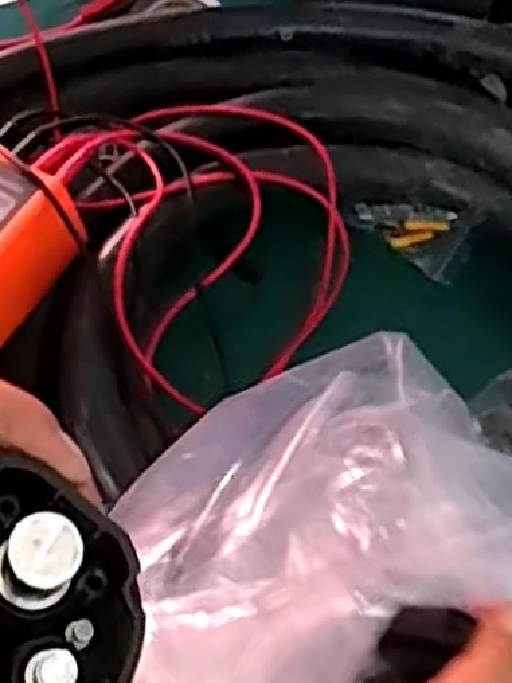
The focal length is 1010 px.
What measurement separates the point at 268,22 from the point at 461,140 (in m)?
0.158

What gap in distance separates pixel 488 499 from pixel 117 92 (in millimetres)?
384

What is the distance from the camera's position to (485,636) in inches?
14.06

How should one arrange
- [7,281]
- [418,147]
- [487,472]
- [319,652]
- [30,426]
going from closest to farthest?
[30,426] < [319,652] < [487,472] < [7,281] < [418,147]

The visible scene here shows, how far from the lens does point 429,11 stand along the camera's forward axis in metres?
0.683

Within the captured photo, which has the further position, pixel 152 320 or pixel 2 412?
pixel 152 320

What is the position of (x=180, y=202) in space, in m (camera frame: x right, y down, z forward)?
(-0.045, -0.083, 0.597)

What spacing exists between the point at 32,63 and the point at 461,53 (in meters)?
0.276

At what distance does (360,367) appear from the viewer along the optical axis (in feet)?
1.793

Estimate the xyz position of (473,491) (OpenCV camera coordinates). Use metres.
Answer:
(0.093, 0.064, 0.440)

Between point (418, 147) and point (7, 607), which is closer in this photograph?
point (7, 607)

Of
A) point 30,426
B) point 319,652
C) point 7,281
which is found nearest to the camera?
point 30,426

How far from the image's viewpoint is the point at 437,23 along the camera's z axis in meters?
0.669

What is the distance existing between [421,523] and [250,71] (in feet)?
1.148

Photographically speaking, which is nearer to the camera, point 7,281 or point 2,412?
point 2,412

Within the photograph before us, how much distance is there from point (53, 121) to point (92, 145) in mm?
40

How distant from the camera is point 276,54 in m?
0.667

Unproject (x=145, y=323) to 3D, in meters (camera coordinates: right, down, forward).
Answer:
(-0.062, -0.010, 0.565)

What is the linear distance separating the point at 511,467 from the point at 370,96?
29.3cm

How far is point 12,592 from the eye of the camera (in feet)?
0.820

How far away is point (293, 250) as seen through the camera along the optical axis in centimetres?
65.4

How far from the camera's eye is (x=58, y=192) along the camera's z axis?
0.563 m

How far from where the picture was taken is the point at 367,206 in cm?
66.8
